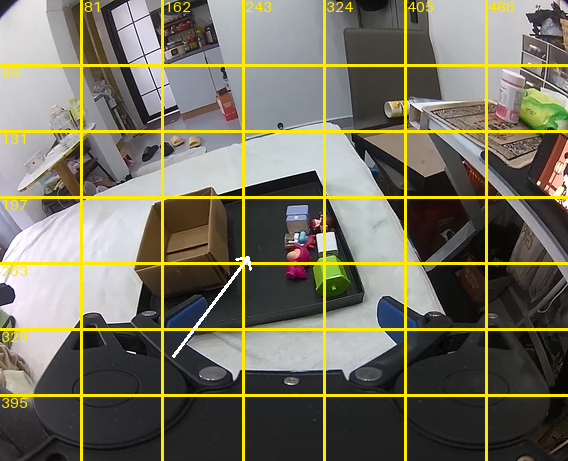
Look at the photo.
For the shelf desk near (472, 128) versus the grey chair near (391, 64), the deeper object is the grey chair.
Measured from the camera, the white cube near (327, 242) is 50.2 cm away.
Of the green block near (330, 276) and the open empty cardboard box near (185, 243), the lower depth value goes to the green block.
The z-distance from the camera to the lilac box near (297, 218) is 52.6 cm.
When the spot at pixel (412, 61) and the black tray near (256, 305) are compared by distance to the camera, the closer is the black tray near (256, 305).
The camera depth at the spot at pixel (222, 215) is 55.3 cm.
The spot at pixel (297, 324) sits 41.3 cm from the camera.
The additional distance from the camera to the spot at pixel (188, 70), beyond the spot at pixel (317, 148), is 157.0 cm.
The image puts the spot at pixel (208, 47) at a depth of 222.2 cm.
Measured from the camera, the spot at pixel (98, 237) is 70.9 cm away.
